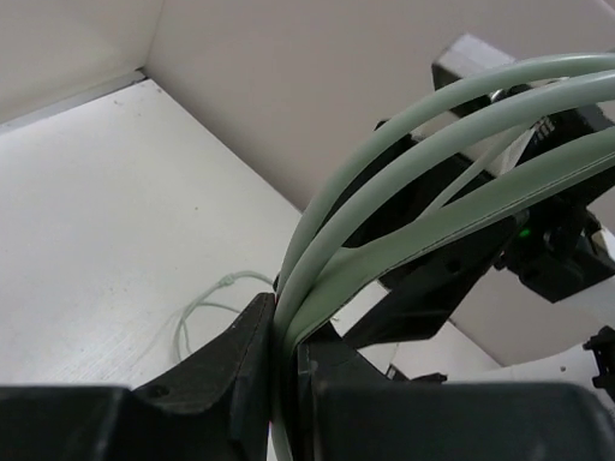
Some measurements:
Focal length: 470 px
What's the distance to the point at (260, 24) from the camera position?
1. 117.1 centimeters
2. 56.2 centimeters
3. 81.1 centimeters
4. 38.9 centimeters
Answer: 3. 81.1 centimeters
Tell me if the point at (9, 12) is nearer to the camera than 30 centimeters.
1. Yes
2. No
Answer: 2. No
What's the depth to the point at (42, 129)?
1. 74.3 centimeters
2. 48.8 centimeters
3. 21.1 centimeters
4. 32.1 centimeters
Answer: 1. 74.3 centimeters
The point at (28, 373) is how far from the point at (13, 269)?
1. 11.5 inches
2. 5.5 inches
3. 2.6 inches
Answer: 2. 5.5 inches
